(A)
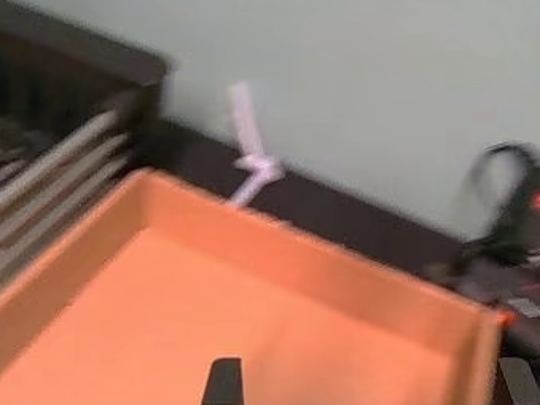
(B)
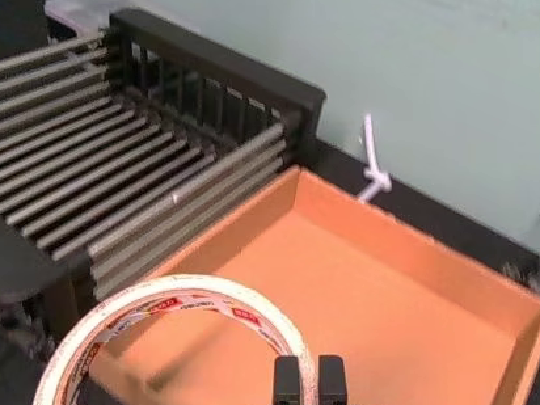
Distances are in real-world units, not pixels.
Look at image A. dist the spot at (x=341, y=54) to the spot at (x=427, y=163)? 3.4 inches.
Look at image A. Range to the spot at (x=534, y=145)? 13.9 inches.
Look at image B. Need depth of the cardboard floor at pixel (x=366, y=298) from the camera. 13.7 inches.
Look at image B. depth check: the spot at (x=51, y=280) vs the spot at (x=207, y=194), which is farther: The spot at (x=207, y=194).
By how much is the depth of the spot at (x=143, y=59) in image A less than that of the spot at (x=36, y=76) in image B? 3.0 inches.
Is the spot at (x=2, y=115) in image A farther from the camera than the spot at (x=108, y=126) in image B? No.
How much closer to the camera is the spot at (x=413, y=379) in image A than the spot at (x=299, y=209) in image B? 3.6 inches.
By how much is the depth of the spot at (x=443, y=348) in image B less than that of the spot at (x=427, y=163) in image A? 2.6 inches.
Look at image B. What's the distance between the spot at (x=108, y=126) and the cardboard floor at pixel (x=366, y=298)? 10.4 inches.
